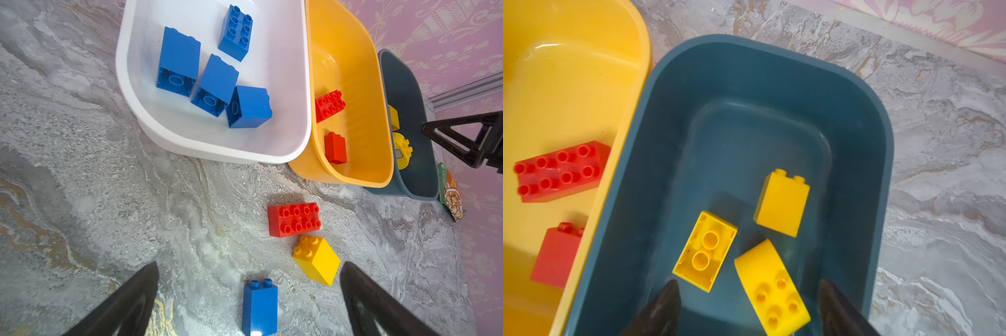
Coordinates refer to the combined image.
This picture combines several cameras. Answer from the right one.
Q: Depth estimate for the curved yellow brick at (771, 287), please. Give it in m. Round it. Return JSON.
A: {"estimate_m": 0.14}
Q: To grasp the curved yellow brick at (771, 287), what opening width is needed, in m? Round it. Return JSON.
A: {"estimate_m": 0.03}
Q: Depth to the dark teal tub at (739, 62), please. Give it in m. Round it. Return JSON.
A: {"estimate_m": 0.14}
